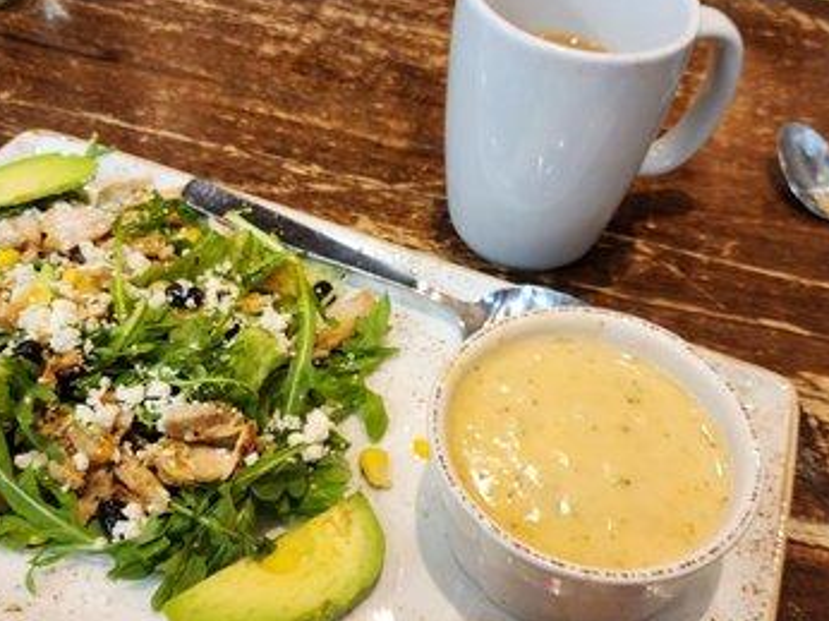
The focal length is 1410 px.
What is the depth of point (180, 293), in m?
0.464
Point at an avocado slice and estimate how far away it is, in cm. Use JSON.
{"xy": [288, 581], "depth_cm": 39.9}
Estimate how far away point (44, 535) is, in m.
0.404
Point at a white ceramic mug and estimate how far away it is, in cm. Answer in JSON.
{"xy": [569, 97], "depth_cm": 45.9}
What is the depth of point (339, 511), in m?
0.418
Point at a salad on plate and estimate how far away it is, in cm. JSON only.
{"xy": [123, 396], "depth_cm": 43.0}
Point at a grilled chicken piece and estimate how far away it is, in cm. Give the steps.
Pixel: (202, 444)
Edge pixels: (149, 461), (252, 425)
Size in the image = √((252 - 149)² + (461 - 425)²) = 109 px
Actual size ≈ 3.3 cm
Depth = focal length · actual size / size in the image = 1410 · 3.3 / 109 = 42.7 cm
